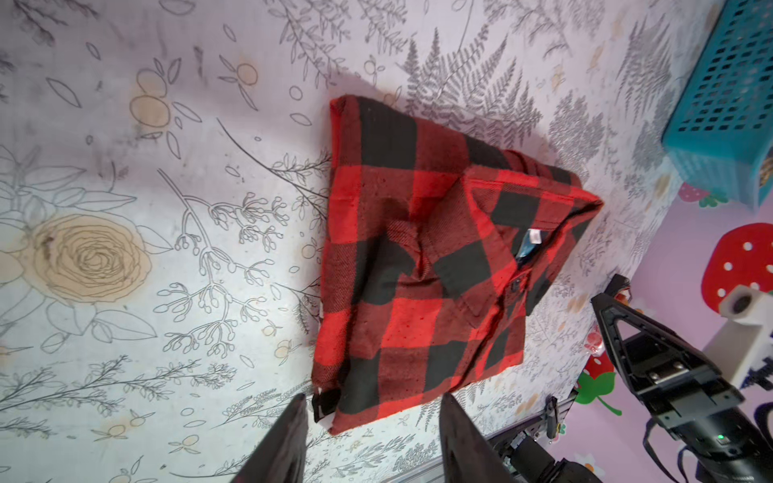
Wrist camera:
**Question:** The cloth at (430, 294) within 20 centimeters of the fingers' ends? Answer yes or no.
**Answer:** Yes.

